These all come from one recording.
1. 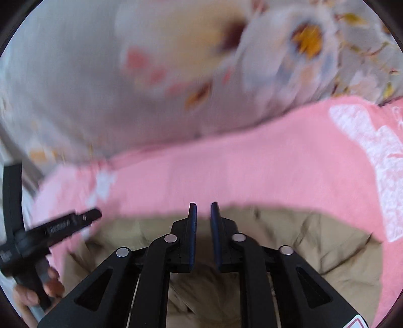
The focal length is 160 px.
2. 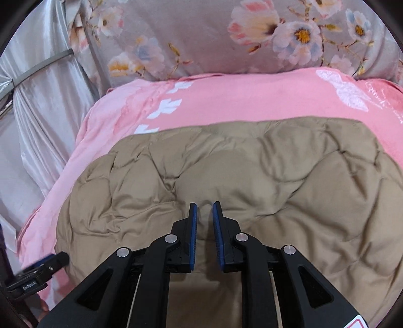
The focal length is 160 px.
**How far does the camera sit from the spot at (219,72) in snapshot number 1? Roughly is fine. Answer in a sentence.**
The range from the camera to the spot at (219,72) in snapshot number 1 is 17 centimetres.

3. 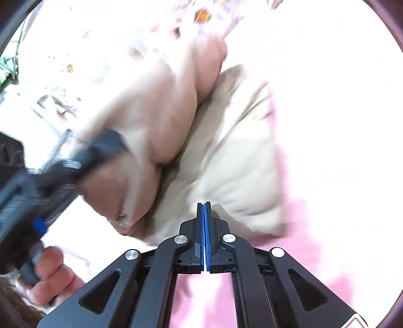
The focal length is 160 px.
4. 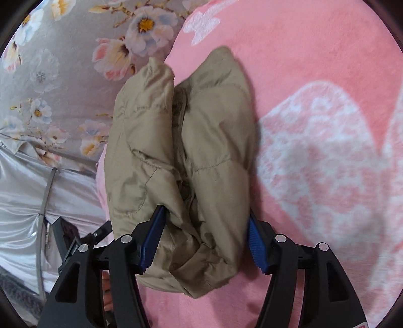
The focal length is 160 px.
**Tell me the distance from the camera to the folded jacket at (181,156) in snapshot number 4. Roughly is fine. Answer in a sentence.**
From where the picture was taken, the folded jacket at (181,156) in snapshot number 4 is about 13 centimetres away.

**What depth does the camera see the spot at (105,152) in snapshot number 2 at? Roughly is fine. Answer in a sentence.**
Judging by eye, the spot at (105,152) in snapshot number 2 is 39 centimetres from the camera.

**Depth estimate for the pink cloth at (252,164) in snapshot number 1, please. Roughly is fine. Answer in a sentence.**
The z-distance from the camera to the pink cloth at (252,164) in snapshot number 1 is 22 centimetres.

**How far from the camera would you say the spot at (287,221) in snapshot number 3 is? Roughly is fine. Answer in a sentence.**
The picture puts the spot at (287,221) in snapshot number 3 at a depth of 12 centimetres.

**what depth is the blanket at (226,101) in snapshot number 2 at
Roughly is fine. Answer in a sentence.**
The camera depth at the blanket at (226,101) in snapshot number 2 is 38 centimetres.

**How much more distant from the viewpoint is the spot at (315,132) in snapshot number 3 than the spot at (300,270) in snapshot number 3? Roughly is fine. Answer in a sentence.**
Seen from the camera, the spot at (315,132) in snapshot number 3 lies further off than the spot at (300,270) in snapshot number 3 by about 8 centimetres.

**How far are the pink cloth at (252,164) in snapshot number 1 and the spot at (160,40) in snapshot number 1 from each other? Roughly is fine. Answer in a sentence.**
Between the pink cloth at (252,164) in snapshot number 1 and the spot at (160,40) in snapshot number 1, the distance is 21 centimetres.

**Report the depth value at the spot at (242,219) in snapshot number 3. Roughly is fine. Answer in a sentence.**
Relative to the camera, the spot at (242,219) in snapshot number 3 sits at a depth of 12 centimetres.

